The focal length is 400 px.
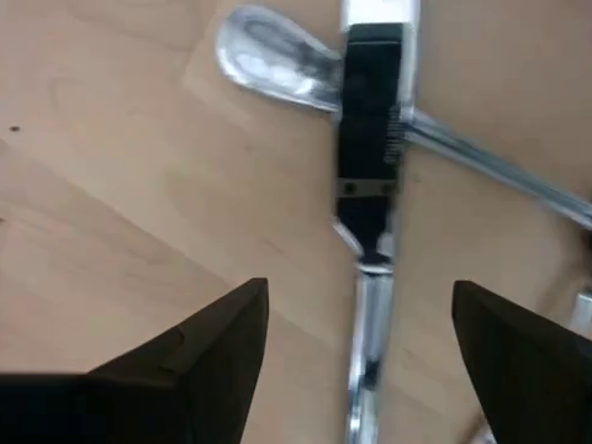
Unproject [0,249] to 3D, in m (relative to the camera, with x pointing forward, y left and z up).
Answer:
(0.149, 0.104, -0.010)

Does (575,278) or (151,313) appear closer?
(575,278)

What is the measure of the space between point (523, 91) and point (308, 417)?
0.445ft

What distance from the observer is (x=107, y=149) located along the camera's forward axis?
13.0 cm

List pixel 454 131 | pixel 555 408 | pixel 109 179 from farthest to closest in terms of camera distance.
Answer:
pixel 109 179 → pixel 454 131 → pixel 555 408

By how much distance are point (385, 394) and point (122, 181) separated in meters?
0.119

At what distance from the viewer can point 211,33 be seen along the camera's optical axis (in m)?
0.113

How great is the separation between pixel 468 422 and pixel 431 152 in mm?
105

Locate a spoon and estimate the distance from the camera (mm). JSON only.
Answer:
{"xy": [280, 56], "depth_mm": 110}

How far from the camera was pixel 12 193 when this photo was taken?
0.459ft

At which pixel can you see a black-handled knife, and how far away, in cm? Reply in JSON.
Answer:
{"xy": [370, 136], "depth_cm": 11.3}

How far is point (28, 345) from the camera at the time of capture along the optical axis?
0.162m

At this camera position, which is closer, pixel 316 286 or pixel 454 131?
pixel 454 131

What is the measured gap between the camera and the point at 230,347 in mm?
75

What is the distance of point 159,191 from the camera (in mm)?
132

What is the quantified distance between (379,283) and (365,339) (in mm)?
23

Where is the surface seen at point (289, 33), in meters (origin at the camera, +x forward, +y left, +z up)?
(0.108, 0.002, 0.051)

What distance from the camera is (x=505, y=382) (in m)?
0.078

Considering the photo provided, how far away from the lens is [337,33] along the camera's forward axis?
4.25 inches
